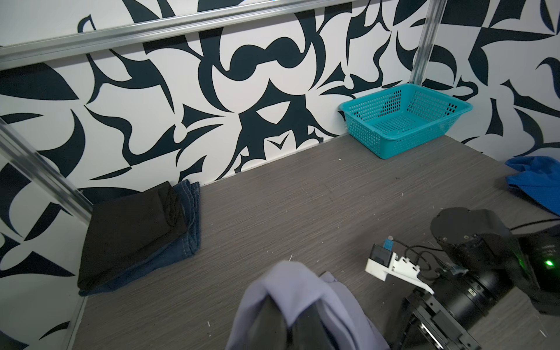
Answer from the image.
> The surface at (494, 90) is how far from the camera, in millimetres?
597 mm
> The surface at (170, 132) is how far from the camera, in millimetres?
553 mm
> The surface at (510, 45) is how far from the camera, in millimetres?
540 mm
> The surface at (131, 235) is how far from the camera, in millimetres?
400 mm
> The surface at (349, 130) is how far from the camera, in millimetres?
751 mm
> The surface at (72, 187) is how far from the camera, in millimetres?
515 mm
